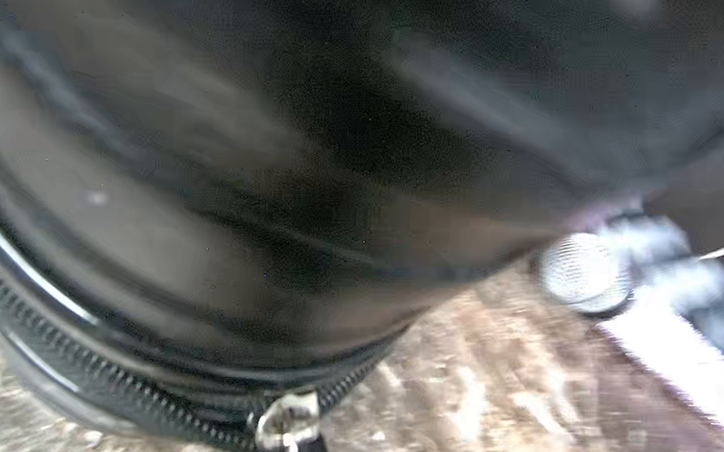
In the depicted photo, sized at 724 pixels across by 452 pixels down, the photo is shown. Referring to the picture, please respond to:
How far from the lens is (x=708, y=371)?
0.395m

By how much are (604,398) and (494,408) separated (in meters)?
0.120

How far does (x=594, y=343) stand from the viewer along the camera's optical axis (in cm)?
37.1

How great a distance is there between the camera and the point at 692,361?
0.389 meters

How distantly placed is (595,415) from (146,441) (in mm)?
302

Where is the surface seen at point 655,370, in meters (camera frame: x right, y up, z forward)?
(0.231, -0.108, 0.390)

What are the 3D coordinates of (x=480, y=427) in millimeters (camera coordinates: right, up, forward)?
(64, -106, 257)

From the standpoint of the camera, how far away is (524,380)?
30.0 cm

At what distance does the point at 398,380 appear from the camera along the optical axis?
0.236 metres

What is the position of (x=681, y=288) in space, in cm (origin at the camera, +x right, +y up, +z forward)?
(28.9, -5.2, 45.1)

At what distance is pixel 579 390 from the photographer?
329 millimetres

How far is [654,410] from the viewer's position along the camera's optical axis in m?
0.374

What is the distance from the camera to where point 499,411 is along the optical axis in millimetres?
272

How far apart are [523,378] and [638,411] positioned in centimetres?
12.2

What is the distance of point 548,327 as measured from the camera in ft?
1.133

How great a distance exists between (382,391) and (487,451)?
0.073 m
